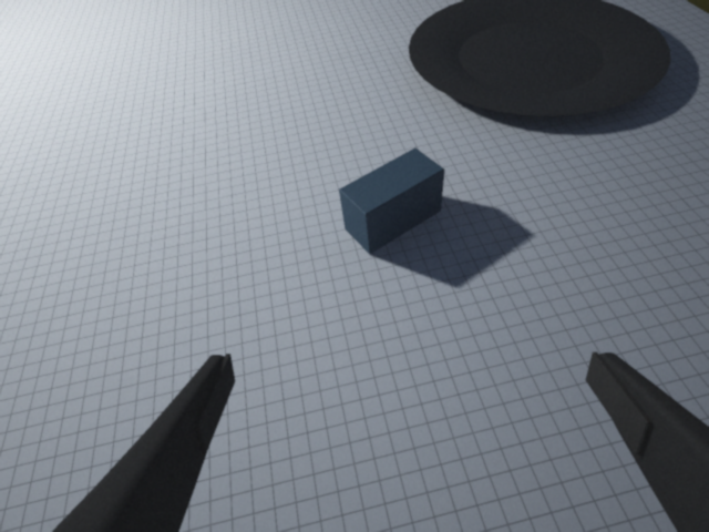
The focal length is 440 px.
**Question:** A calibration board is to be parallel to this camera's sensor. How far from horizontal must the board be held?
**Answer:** 38 deg

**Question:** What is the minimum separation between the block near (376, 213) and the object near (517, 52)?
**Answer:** 0.089 metres

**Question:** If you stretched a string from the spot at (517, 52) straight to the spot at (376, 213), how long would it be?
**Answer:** 0.255 metres

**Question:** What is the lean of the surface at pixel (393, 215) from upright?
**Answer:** 0 deg

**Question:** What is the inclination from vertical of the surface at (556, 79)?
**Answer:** 90 deg

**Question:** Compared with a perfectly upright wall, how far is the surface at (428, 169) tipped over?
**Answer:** 90 deg

